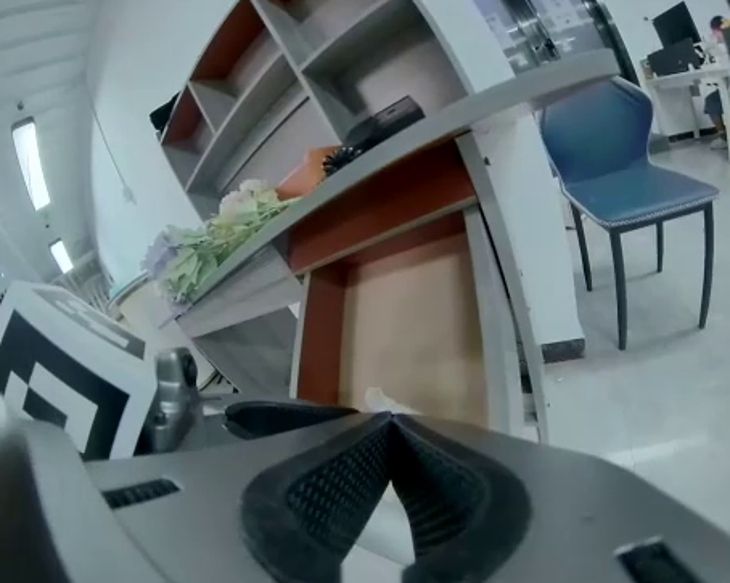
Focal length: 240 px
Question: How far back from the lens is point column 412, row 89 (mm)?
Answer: 421 millimeters

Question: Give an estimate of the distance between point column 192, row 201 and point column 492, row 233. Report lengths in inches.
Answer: 38.0 inches

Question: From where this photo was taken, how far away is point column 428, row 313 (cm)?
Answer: 21.8 centimeters

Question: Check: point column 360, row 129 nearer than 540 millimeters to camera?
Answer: yes

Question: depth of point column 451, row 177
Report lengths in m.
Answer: 0.154 meters

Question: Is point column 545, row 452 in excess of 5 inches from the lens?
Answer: no

